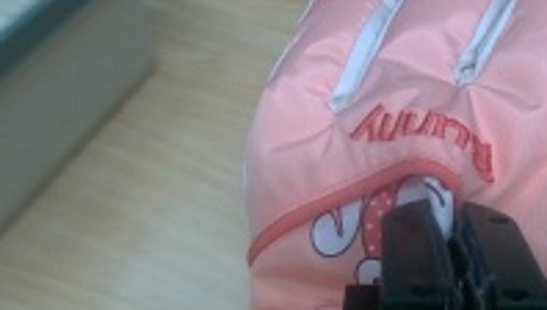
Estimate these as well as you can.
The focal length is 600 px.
**Please tell me the depth of the point at [15, 109] as seen from the camera. [cm] No need to be exact.**
About 29 centimeters

**Which of the point at [197, 244] and the point at [180, 112] is at the front, depth-wise?**
The point at [197, 244]

**When you look at this photo, can you tell me which of the two, the point at [142, 280] or the point at [238, 84], is positioned farther away from the camera that took it?**
The point at [238, 84]

**Need depth of the point at [200, 189] from the camera. [cm] No need to be exact.**
About 33 centimeters

**Could you tell me how far apart the point at [142, 280] and the point at [15, 109] really are in cm? No need to be exact.**
About 9 centimeters

**How far is the point at [238, 84] from the point at [197, 244] in cm? No need to be exact.**
About 11 centimeters

